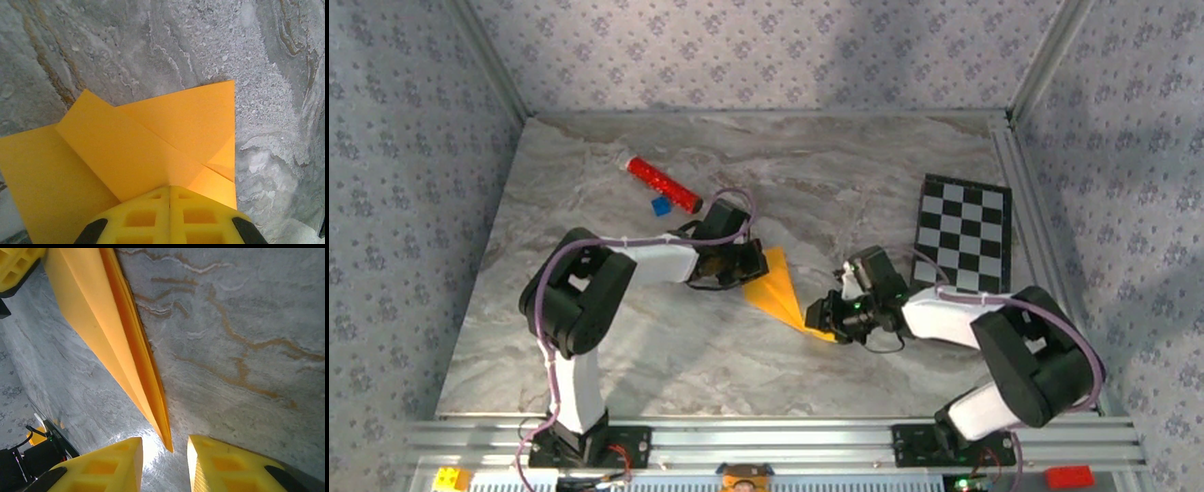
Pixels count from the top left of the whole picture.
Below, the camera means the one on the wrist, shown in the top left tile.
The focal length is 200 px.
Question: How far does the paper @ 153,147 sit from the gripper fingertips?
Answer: 2.8 cm

